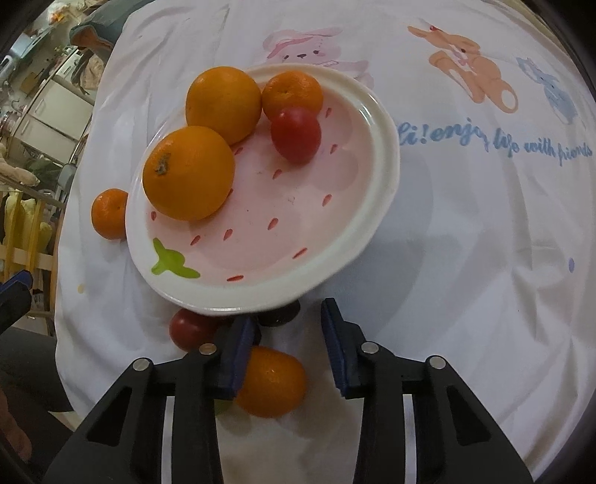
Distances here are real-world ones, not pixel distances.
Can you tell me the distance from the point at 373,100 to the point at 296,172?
0.235 ft

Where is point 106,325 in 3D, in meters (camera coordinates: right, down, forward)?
(-0.163, 0.069, 0.148)

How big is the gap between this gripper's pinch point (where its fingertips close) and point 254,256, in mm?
39

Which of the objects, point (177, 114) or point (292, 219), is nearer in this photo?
point (292, 219)

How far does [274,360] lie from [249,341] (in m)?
0.02

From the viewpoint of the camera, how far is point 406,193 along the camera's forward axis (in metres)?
0.12

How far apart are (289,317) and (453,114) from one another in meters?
0.18

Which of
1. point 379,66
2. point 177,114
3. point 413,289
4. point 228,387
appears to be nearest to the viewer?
point 228,387

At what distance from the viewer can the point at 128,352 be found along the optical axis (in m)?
0.14

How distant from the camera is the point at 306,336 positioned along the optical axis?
0.393 feet

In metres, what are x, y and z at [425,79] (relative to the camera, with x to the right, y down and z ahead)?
(0.108, -0.133, 0.120)

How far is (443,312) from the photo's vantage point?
96 mm

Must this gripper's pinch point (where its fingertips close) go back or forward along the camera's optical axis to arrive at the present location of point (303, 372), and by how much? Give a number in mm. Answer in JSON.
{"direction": "back", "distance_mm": 24}

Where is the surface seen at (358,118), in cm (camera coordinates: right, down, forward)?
(4.4, -8.3, 12.7)

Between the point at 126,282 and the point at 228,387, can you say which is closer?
the point at 228,387

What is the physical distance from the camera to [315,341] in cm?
11.8

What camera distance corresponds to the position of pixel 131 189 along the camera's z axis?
15.3cm

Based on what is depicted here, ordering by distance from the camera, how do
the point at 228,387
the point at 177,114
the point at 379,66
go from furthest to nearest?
the point at 177,114 → the point at 379,66 → the point at 228,387

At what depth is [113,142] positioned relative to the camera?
0.622ft

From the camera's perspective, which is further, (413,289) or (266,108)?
(266,108)

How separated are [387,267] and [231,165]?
0.11 m

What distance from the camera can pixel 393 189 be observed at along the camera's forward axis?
99 mm

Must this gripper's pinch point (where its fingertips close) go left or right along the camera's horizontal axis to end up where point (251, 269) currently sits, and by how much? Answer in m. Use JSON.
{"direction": "left", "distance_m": 0.023}

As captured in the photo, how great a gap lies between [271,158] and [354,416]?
171mm

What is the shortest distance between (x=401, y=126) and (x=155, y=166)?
15.6 cm

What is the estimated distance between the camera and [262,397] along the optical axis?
92 mm

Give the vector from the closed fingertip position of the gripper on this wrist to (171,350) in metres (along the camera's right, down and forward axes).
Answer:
(-0.085, 0.037, 0.008)
